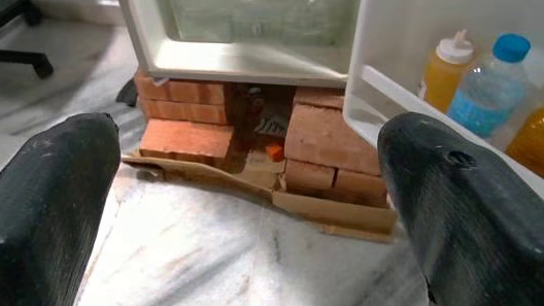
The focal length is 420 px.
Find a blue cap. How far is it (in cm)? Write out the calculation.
Pixel: (511, 48)
Endpoints: (511, 34), (511, 62)
Size in the image = 62 - 34 = 28 px
Real size ≈ 2.7 cm
Distance = focal length · real size / size in the image = 420 · 2.7 / 28 = 40.5 cm
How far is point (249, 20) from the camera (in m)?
0.832
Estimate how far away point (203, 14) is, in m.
0.839
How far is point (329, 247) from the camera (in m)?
0.821
